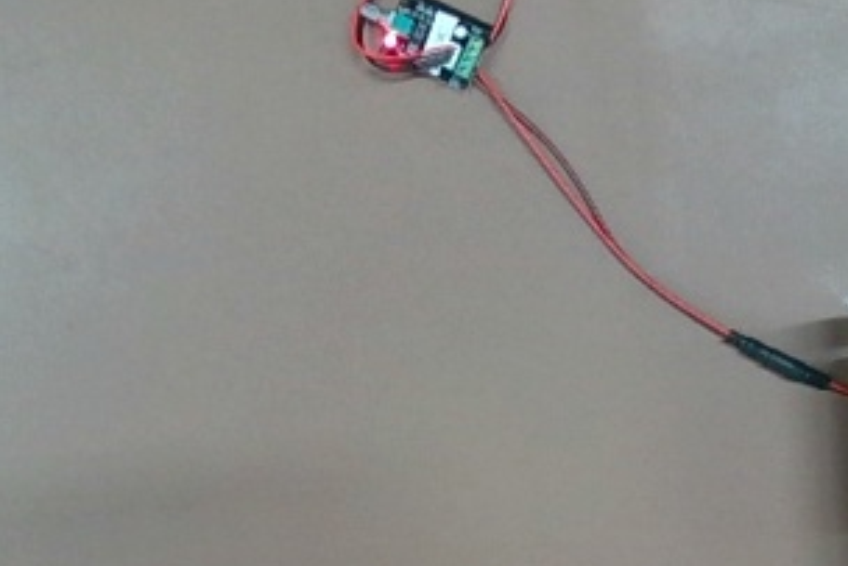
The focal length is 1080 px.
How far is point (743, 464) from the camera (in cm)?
59.0
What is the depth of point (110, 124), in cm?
57.1
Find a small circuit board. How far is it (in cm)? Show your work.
Location: (433, 32)
Edges: (383, 15), (477, 57)
Size in pixels = √((477 - 383)² + (57 - 15)²) = 103 px
Actual size ≈ 5.2 cm
Depth = focal length × actual size / size in pixels = 1080 × 5.2 / 103 = 54.5 cm
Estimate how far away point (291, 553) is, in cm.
60.9
